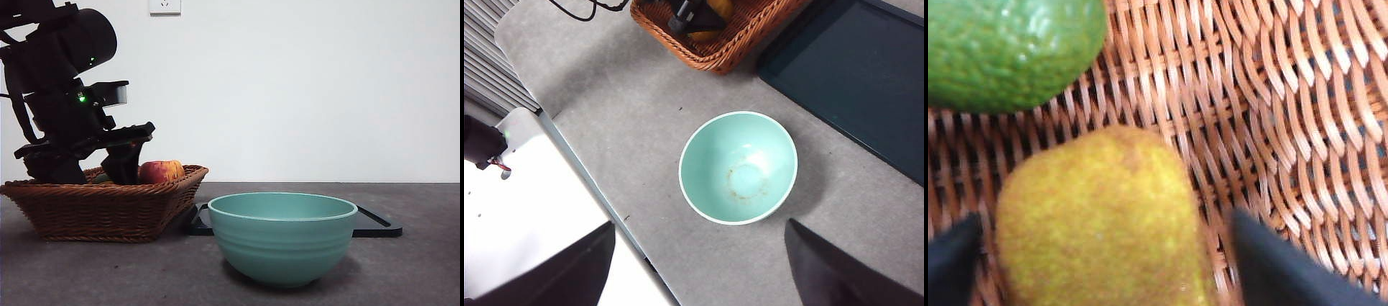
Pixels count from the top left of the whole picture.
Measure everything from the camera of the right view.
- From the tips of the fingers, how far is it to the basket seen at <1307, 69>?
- 7.4 centimeters.
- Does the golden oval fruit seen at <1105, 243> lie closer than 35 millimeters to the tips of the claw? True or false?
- True.
